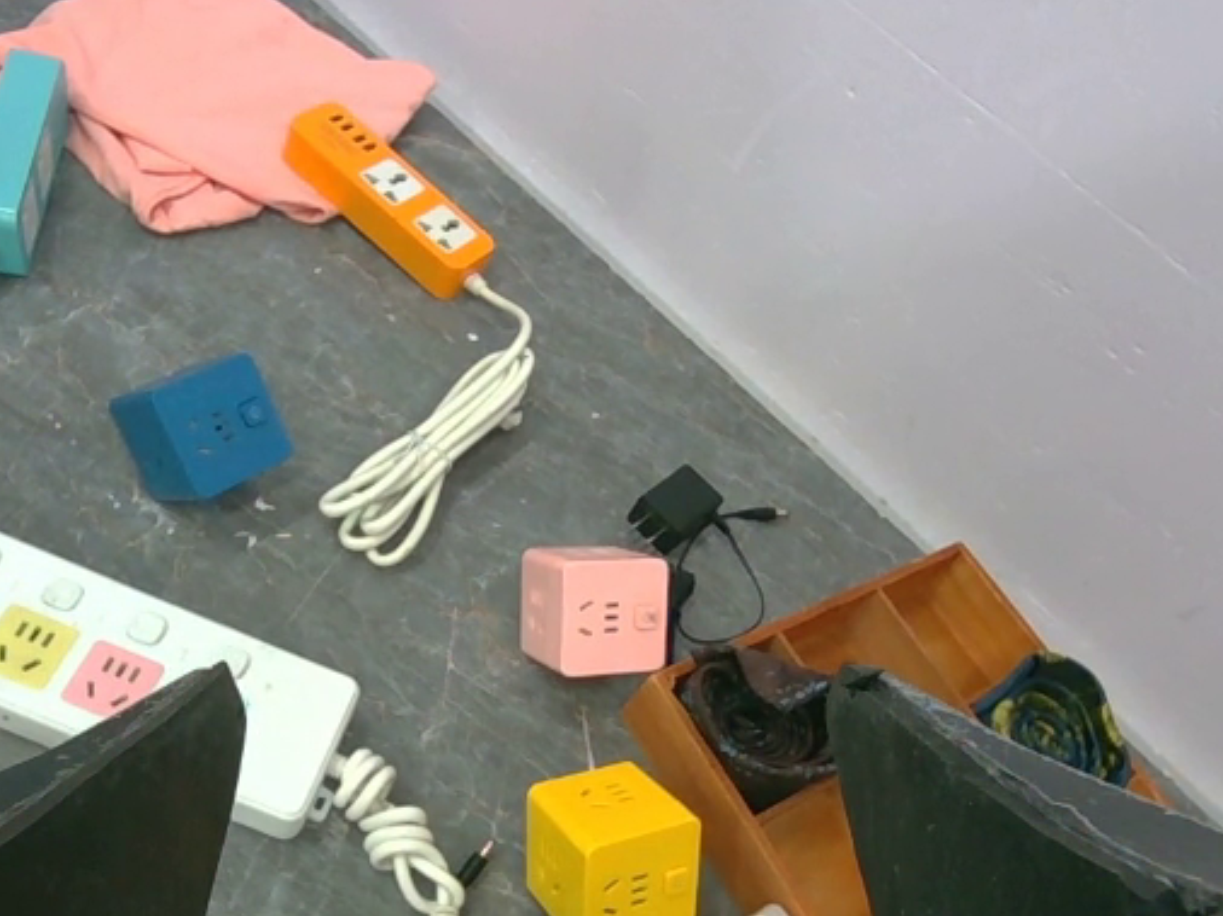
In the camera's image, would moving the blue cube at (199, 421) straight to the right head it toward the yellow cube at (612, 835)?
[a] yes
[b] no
a
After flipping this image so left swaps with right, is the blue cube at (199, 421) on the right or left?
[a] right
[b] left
a
